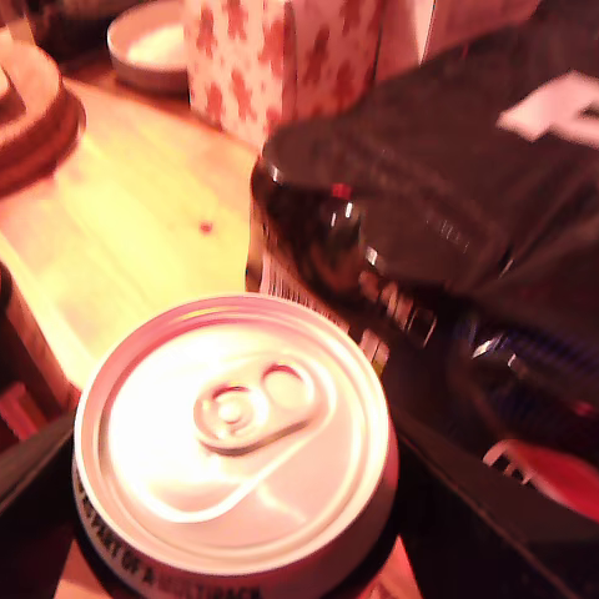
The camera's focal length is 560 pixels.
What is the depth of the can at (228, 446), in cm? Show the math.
Physical span ≈ 5.5 cm
Edge pixels: (75, 446), (396, 446)
Span in pixels = 396 - 75 = 321 px
Depth = focal length × physical span / span in pixels = 560 × 5.5 / 321 = 9.6 cm
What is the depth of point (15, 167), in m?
0.433
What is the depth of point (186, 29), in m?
0.426
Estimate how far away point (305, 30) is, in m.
0.354
